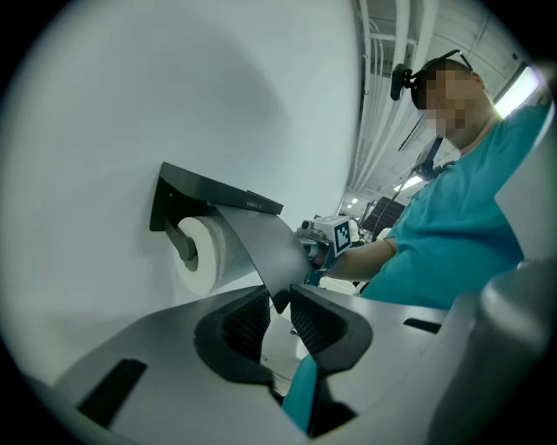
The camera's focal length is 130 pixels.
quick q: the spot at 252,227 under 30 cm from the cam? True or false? True
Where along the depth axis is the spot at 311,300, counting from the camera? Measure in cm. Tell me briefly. The depth of the spot at 311,300 is 7.4 cm.
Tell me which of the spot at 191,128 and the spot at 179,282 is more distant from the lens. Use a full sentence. Depth comparison of the spot at 191,128 and the spot at 179,282: the farther is the spot at 179,282.
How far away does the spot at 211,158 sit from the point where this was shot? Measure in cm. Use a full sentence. From the lens, the spot at 211,158 is about 19.0 cm away.
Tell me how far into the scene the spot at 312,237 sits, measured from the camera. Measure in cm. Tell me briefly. The depth at the spot at 312,237 is 24.9 cm.
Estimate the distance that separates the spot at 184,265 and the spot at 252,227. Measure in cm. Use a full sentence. In the real scene, the spot at 184,265 and the spot at 252,227 are separated by 11.2 cm, point to point.
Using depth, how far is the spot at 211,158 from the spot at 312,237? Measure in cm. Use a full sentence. The straight-line distance between the spot at 211,158 and the spot at 312,237 is 22.8 cm.
